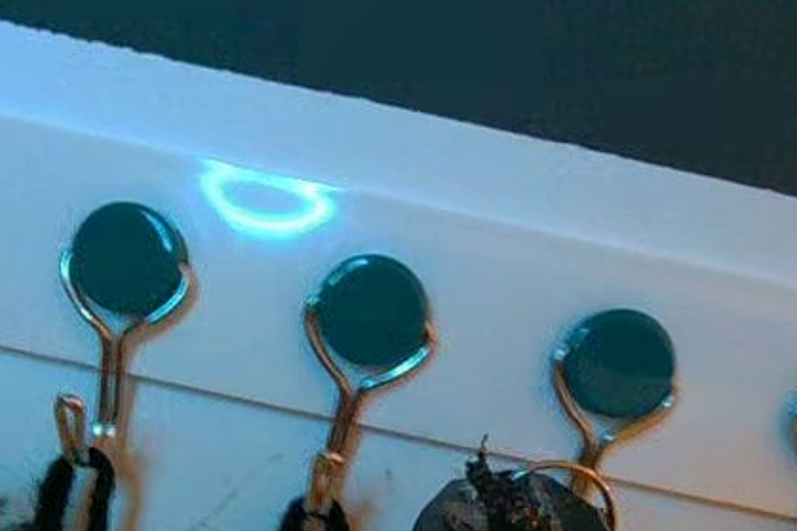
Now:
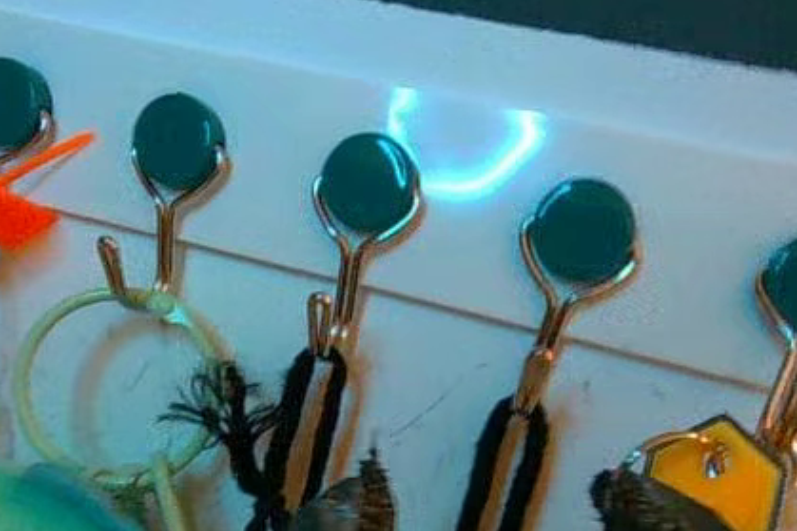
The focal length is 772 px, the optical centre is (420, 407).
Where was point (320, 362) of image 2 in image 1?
[80, 468]
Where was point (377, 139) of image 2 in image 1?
[138, 209]
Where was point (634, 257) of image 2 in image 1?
[429, 339]
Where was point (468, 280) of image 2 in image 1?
[251, 367]
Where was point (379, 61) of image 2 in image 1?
[135, 118]
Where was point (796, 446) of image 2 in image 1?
hidden
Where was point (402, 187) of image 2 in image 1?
[169, 263]
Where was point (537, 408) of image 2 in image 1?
[333, 508]
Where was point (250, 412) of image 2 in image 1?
out of view
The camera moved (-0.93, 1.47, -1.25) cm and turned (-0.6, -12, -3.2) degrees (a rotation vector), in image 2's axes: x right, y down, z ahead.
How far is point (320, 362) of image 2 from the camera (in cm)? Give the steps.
Match in image 1: (80, 468)
Lens distortion: small
Corrected for the turn = (80, 468) rotated by (0.6, 12, 3.2) degrees = (257, 443)
Parallax in y = 443 - 362 = 81 px
Pixels from centre = 443 - 407 = 36 px
Depth = (focal length · move down - pixels from centre · move ahead) / parallax = (772 · 1.47 - 36 · (-1.25)) / 81 = (1134.84 - (-45)) / 81 = 1179.84 / 81 = 14.6 cm
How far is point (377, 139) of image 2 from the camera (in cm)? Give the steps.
Match in image 1: (138, 209)
Lens distortion: small
Corrected for the turn = (138, 209) rotated by (0.6, 12, 3.2) degrees = (321, 200)
Parallax in y = 200 - 139 = 61 px
Pixels from centre = 200 - 407 = -207 px
Depth = (focal length · move down - pixels from centre · move ahead) / parallax = (772 · 1.47 - (-207) · (-1.25)) / 61 = (1134.84 - 258.75) / 61 = 876.09 / 61 = 14.4 cm
